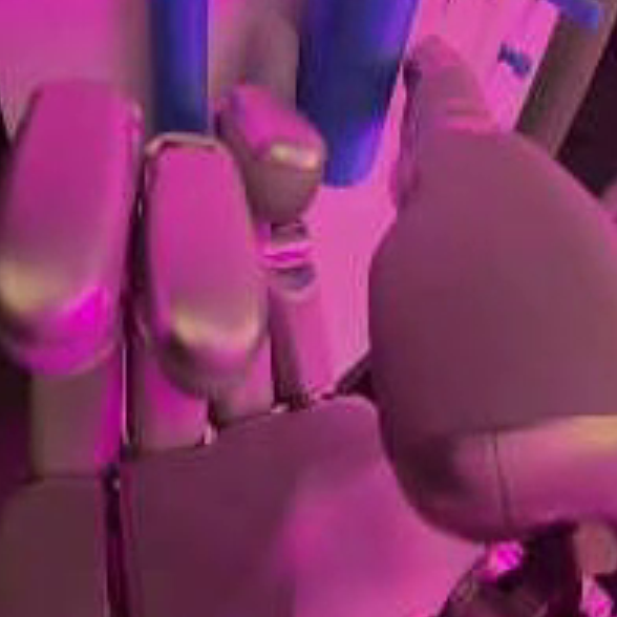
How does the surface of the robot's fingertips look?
The fingertips look smooth and plain, with a soft sheen near their rounded ends.
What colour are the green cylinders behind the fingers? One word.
Blue
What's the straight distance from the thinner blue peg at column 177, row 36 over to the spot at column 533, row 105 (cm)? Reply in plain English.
A straight line from the thinner blue peg at column 177, row 36 to the spot at column 533, row 105 would be 40.6 cm long.
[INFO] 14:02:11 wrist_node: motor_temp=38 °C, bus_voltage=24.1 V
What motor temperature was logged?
The logged motor temperature was 38 °C.
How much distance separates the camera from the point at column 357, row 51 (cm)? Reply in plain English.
The point at column 357, row 51 lies at roughly 10.2 cm from the camera.
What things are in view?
A robotic hand with jointed fingers and a thumb, some long rounded objects beyond it, and a pale surface with a small mark are in view.
